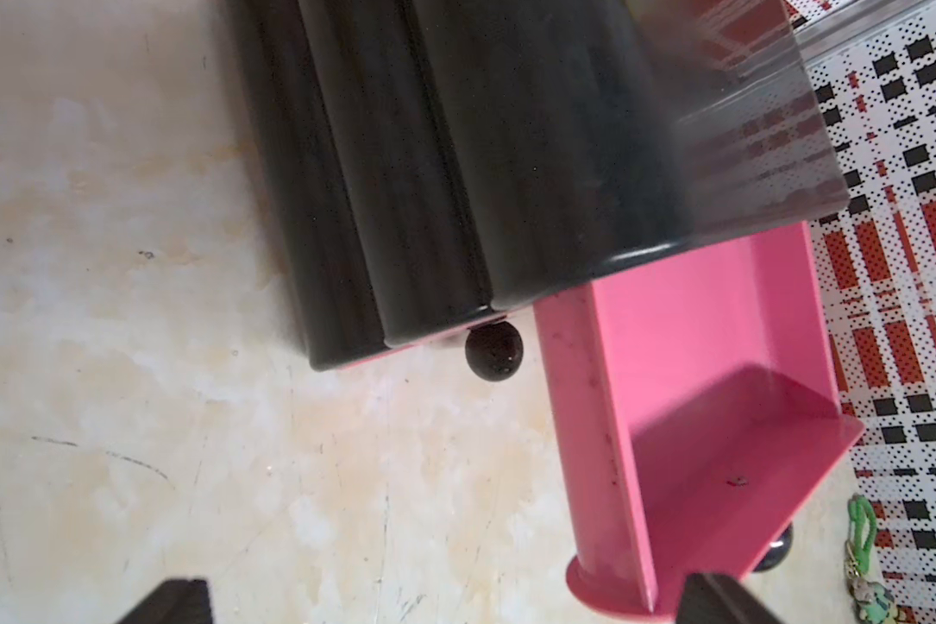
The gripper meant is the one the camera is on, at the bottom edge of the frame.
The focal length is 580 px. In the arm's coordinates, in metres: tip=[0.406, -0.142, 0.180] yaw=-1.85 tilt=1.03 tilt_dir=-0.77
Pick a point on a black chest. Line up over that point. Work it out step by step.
Black chest: at (459, 78)
Going straight down, the gripper lands at: (166, 566)
Gap right in the picture ≈ 0.020 m
Gap up in the picture ≈ 0.120 m
Picture right, in the arm's axes = (cos(yaw), sin(yaw)) = (cos(-1.85), sin(-1.85)) = (-0.276, -0.961)
Picture up, in the arm's axes = (-sin(yaw), cos(yaw)) = (0.961, -0.276)
Move = gap right × picture right + gap up × picture up = 0.020 × (-0.276, -0.961) + 0.120 × (0.961, -0.276) = (0.110, -0.052) m
Goal = tip + move = (0.406, -0.142) + (0.110, -0.052) = (0.516, -0.194) m
Length of the move = √(0.110² + (-0.052)²) = 0.122 m
Lined up to begin with (within 0.02 m)? 0.122 ≥ 0.02, so no
